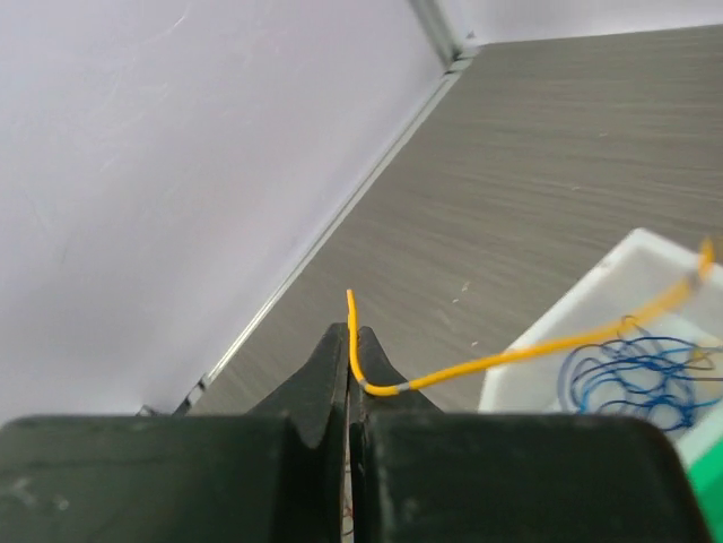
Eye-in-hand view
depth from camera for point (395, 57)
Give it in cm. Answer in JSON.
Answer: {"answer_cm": 76.7}
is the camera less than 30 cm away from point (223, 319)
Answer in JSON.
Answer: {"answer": false}
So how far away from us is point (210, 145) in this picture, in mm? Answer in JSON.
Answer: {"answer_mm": 639}
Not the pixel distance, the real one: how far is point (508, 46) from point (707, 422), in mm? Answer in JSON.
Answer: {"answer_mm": 598}
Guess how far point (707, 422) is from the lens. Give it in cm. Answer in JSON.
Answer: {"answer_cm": 24.8}
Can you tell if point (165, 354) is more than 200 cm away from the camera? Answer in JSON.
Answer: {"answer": false}
